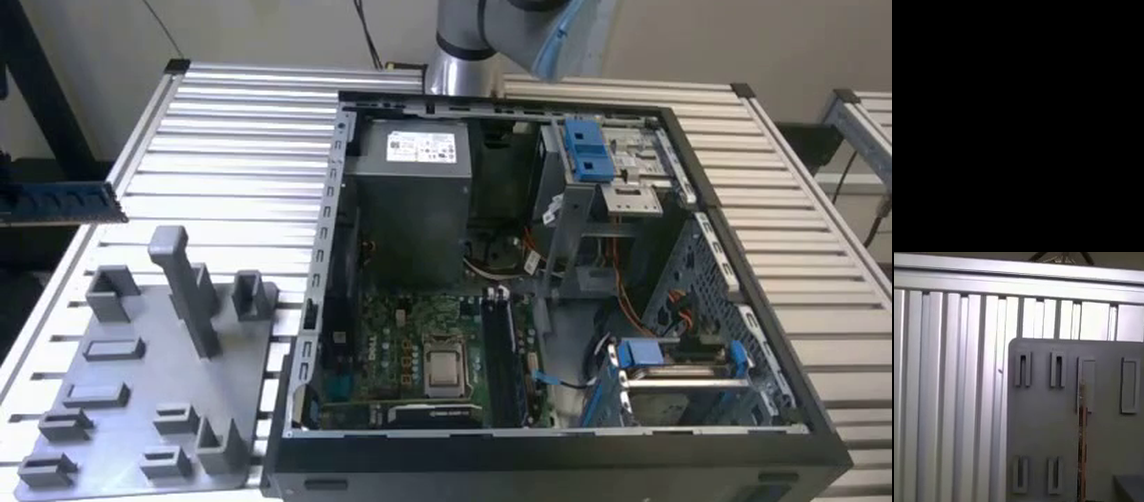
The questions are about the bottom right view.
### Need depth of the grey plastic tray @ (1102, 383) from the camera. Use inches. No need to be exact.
approx. 15 in

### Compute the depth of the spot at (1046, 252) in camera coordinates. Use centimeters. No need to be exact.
approx. 95 cm

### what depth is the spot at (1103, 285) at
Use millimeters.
approx. 404 mm

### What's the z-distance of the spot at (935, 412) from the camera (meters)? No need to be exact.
approx. 0.41 m

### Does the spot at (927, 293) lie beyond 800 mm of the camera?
no

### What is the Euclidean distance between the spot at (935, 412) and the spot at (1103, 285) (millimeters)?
approx. 224 mm

